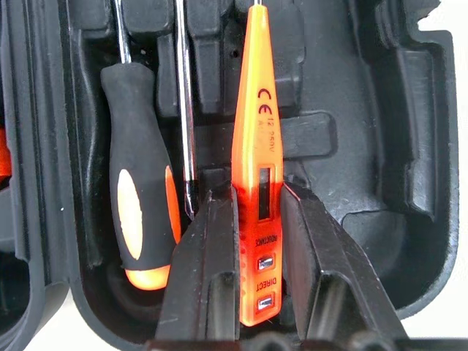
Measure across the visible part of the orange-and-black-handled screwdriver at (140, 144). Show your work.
Physical span: about 1.9 cm
Edges: (110, 148), (163, 141)
Span in pixels = sqrt((163 - 110)^2 + (148 - 141)^2) = 53 px
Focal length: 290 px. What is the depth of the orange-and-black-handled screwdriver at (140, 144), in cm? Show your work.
Distance from the camera = focal length * physical span / span in pixels = 290 * 1.9 / 53 = 10.4 cm
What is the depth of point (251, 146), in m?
0.09
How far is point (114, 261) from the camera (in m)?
0.11
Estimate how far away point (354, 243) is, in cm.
6.8
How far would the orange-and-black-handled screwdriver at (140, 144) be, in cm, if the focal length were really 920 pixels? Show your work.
Distance from the camera = focal length * physical span / span in pixels = 920 * 1.9 / 53 = 33.0 cm
